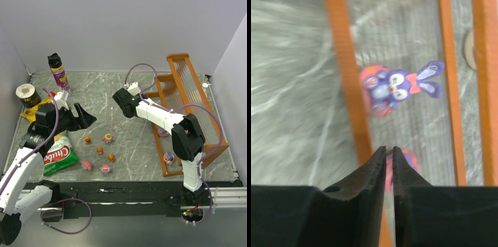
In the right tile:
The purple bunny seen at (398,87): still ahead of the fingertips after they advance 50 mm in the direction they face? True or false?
True.
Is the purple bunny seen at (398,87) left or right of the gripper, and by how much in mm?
Right by 6 mm.
